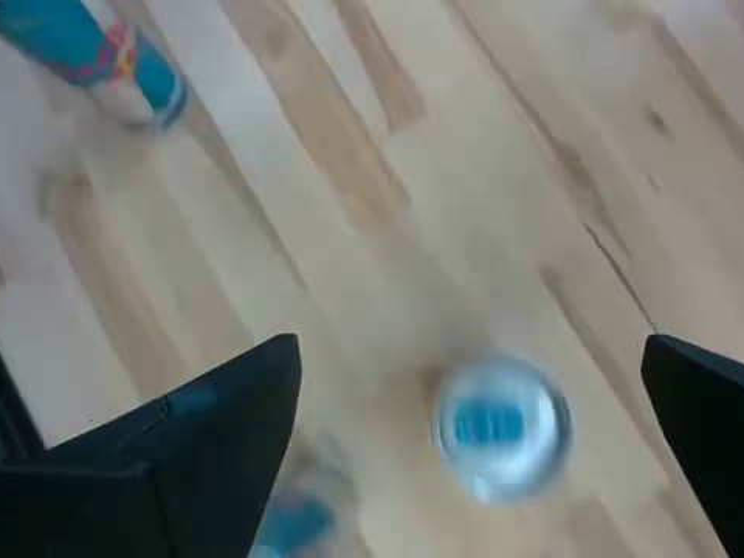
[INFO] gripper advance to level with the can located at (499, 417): 62 mm
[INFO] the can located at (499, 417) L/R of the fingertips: right
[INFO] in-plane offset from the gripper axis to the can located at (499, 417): 12 mm right, then 59 mm down
